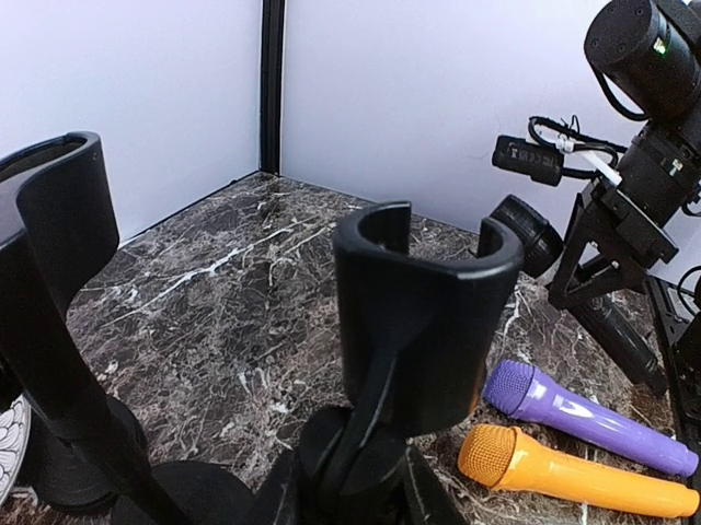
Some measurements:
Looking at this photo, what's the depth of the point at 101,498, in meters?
0.186 meters
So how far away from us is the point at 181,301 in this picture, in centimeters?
37.9 centimeters
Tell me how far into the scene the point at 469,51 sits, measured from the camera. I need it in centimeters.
48.3 centimeters
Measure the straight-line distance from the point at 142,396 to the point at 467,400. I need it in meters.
0.293 meters
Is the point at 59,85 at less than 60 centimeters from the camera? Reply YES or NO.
YES
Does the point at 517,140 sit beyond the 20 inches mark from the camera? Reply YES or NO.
NO
